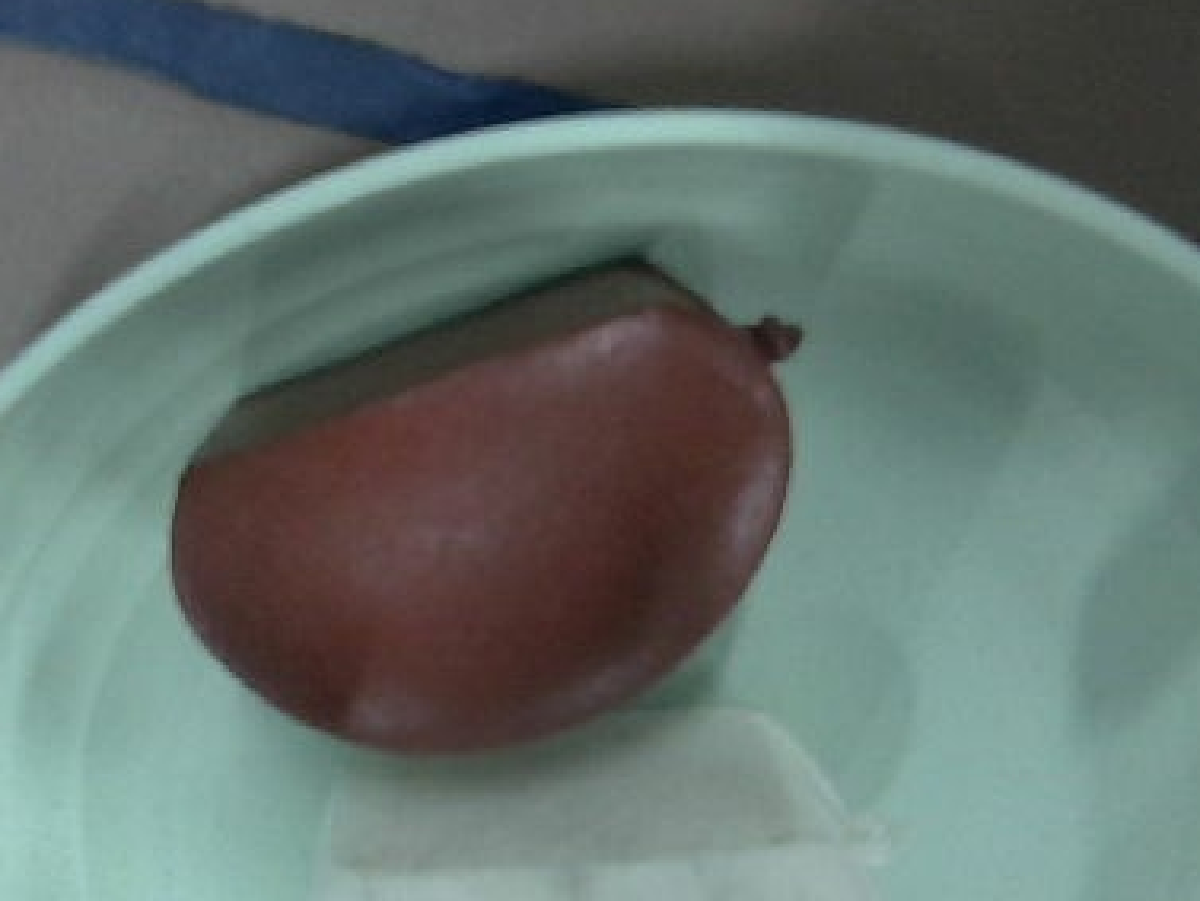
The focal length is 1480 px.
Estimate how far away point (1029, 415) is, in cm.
16.7
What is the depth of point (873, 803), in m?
0.192
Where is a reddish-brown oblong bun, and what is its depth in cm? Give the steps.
Position in the image: (459, 536)
Endpoints: (203, 637), (787, 419)
Apparent span = sqrt((787 - 203)^2 + (637 - 419)^2) = 623 px
Actual span: about 6.2 cm
Depth = focal length * actual span / apparent span = 1480 * 6.2 / 623 = 14.7 cm
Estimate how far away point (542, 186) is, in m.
0.144
